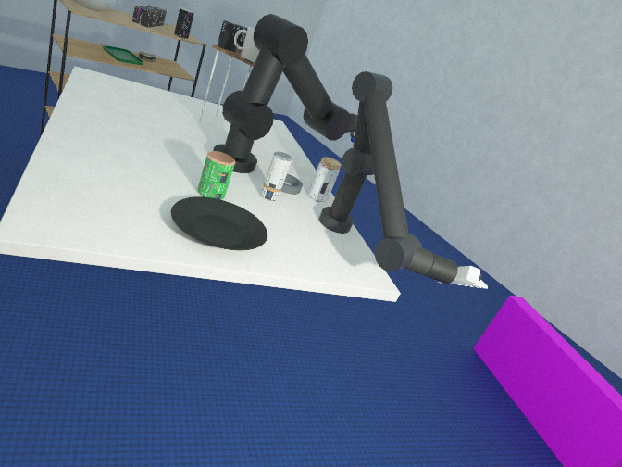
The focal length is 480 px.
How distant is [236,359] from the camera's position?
176.7 centimetres

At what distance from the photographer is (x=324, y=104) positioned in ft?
4.938

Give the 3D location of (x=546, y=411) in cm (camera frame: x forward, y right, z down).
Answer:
(202.0, 97.4, 73.7)

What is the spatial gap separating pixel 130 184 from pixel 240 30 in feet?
2.352

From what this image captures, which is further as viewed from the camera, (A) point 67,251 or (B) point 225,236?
(B) point 225,236

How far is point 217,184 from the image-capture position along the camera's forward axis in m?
1.202

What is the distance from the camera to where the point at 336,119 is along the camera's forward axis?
1539mm

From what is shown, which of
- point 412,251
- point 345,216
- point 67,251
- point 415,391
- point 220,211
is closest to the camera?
point 67,251

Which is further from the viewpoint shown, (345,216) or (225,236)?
(345,216)

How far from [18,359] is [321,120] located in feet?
3.932

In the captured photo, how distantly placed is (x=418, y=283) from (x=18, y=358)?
2086 mm

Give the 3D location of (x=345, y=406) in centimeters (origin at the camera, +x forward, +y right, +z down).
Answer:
(176.7, 12.7, 63.6)

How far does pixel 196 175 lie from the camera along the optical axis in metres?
1.321

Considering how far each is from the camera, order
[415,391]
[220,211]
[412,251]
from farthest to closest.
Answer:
[415,391]
[220,211]
[412,251]

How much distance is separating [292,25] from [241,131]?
1.058ft

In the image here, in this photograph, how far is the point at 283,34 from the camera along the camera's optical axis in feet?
4.183

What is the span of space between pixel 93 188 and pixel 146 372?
29.65 inches

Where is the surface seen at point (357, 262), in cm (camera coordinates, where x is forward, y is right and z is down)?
(122.0, 11.8, 7.4)

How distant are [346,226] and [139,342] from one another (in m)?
0.880

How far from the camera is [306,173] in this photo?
165.3 cm

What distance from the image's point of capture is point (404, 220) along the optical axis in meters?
1.057

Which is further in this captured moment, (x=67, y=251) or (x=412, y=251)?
(x=412, y=251)

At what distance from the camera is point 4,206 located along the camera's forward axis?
6.683ft
